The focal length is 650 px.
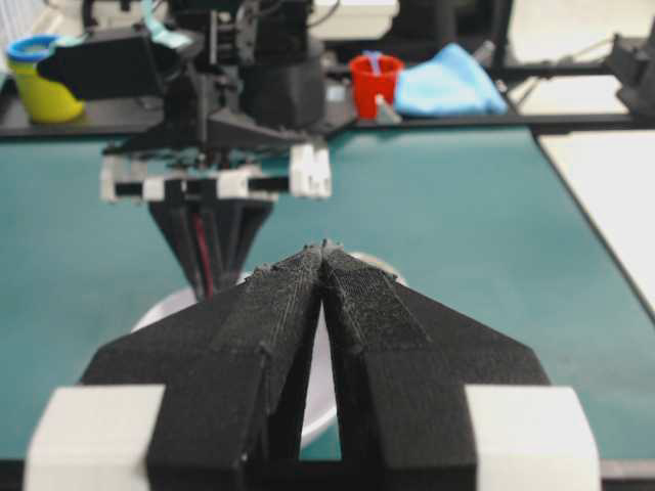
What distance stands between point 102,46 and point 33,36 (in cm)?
58.4

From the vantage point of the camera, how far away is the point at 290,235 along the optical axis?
0.57m

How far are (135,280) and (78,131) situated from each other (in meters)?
0.28

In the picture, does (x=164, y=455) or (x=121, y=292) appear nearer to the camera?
(x=164, y=455)

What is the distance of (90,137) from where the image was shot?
73.0 cm

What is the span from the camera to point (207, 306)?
6.9cm

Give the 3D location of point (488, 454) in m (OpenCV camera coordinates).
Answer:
(0.012, 0.015, 0.045)

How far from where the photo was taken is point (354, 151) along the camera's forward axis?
69.6 cm

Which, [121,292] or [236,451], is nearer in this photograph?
[236,451]

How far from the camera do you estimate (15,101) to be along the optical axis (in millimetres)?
797

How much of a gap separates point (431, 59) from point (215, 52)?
0.64 metres

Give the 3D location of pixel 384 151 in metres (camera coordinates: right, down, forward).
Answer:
(0.073, -0.094, 0.695)

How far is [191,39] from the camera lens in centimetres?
36.2

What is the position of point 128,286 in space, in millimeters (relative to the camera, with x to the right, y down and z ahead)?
(-149, 37, 518)

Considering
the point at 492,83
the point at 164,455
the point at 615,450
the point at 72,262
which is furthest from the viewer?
the point at 492,83

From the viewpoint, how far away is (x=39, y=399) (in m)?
0.42

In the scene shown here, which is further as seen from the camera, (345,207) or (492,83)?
(492,83)

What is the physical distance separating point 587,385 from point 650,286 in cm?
14.8

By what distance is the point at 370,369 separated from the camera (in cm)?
5.3

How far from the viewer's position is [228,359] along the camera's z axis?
0.06 meters

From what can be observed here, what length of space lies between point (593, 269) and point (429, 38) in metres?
0.57

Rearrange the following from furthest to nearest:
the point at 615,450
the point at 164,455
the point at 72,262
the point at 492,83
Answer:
1. the point at 492,83
2. the point at 72,262
3. the point at 615,450
4. the point at 164,455

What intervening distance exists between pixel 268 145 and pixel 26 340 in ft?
0.81
